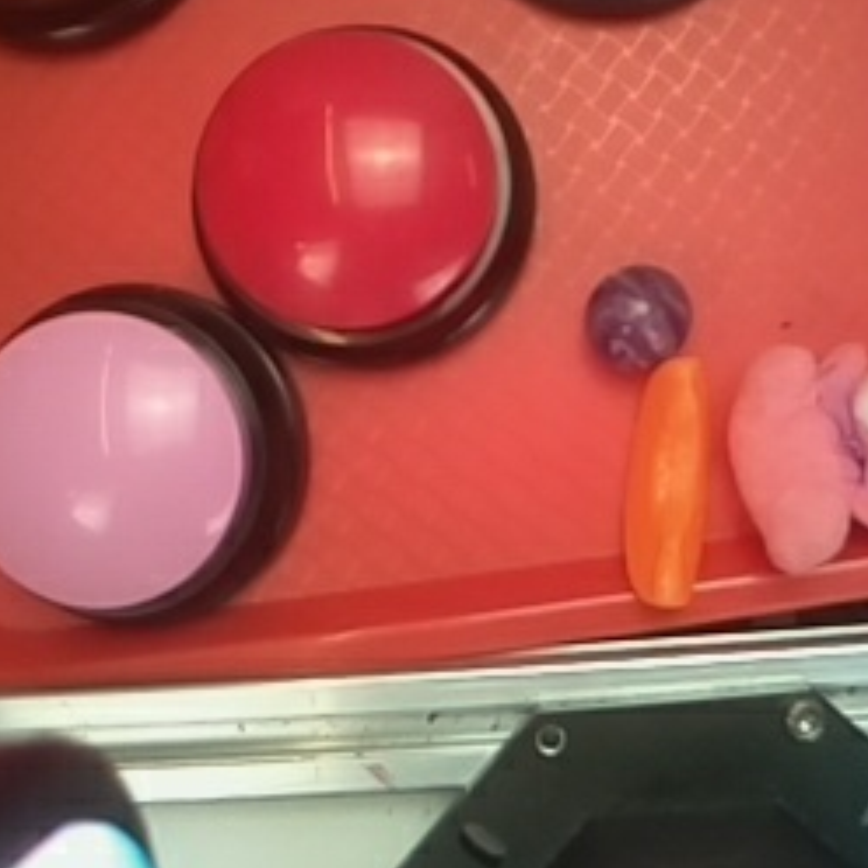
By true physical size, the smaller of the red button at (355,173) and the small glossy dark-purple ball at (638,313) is the small glossy dark-purple ball.
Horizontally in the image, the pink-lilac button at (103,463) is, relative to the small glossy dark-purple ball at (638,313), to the left.
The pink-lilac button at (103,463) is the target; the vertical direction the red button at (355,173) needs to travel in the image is down.
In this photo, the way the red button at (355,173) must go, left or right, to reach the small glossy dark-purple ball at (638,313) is right.
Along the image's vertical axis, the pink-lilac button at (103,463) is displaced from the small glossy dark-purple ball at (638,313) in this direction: down.
